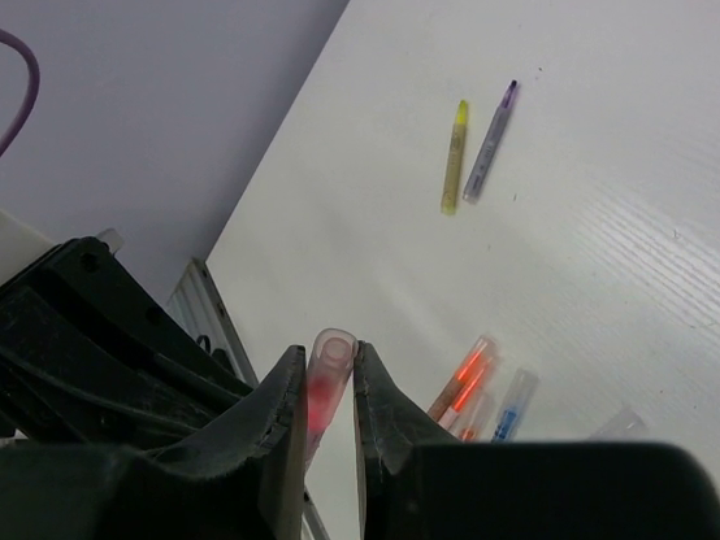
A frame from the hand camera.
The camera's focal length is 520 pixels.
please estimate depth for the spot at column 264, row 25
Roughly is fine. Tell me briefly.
Somewhere near 64 cm.
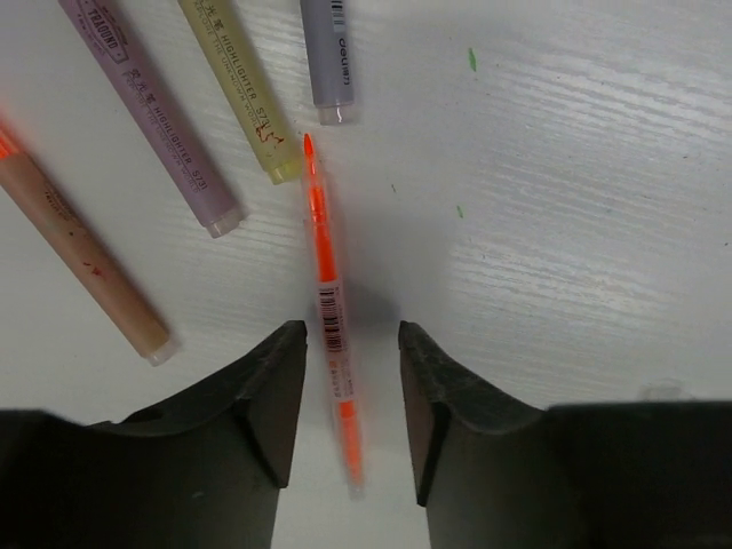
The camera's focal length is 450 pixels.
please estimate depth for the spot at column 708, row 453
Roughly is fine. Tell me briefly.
Somewhere near 3 cm.
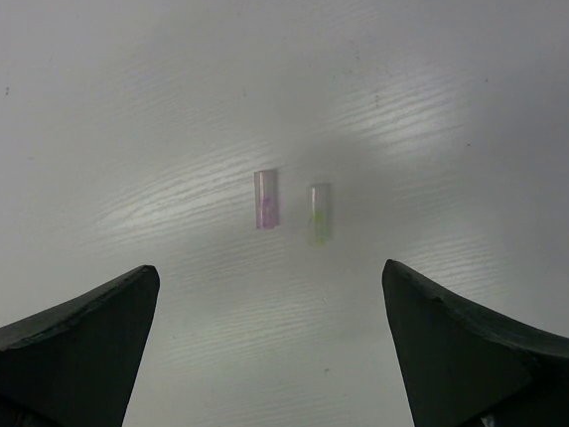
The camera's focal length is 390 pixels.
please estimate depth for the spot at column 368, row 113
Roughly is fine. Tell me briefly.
Somewhere near 25 cm.
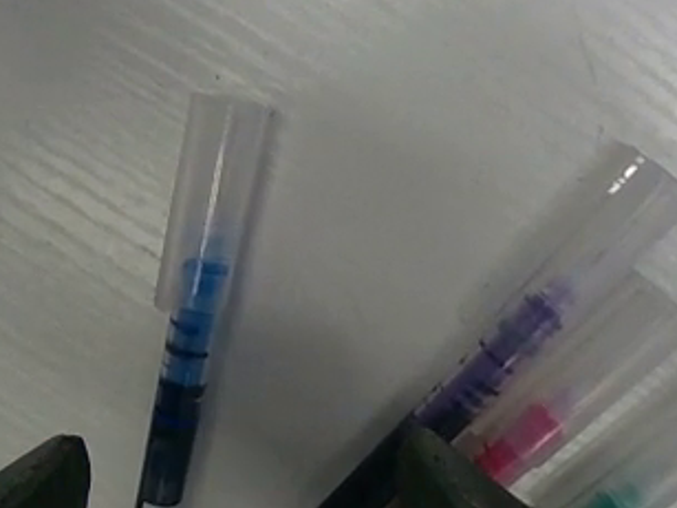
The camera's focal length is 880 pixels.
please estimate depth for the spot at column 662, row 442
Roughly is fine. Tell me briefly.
Somewhere near 17 cm.
